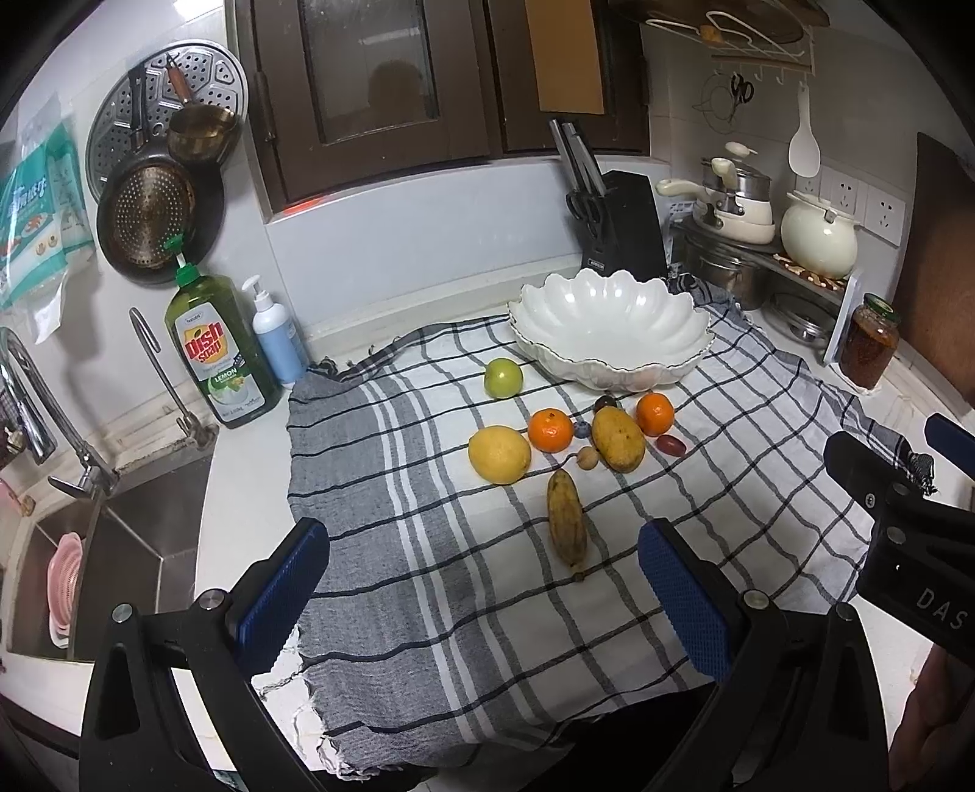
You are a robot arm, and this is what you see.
Query: In the camera image, which way does the gripper travel when it goes straight from the pump bottle at <278, 335> over to the red date at <671, 445>: right or left?
(A) right
(B) left
Result: A
Query: On a slide of this picture viewed from its printed side, which way from the dish soap bottle at <214, 354> is the knife block at <622, 226>, right or left?
(A) right
(B) left
Result: A
Query: If this photo were mirrored left-to-right, would the dish soap bottle at <214, 354> appear on the left or right of the green apple at <503, 378>?
(A) left
(B) right
Result: B
Query: Using a heat-style depth colormap where near is light and far is dark, would the pump bottle at <278, 335> or the banana at <567, 527> be the darker patch? Select the banana at <567, 527> or the pump bottle at <278, 335>.
(A) the pump bottle
(B) the banana
Result: A
Query: Would a leftward swipe starting at the pump bottle at <278, 335>, as seen by the camera, head toward the red date at <671, 445>?
(A) no
(B) yes
Result: A
Query: Imagine walking toward the camera from a point far beyond both objects along its line of sight. Which would you reach first, the small tan fruit at <587, 457> or the knife block at <622, 226>?
(A) the small tan fruit
(B) the knife block
Result: B
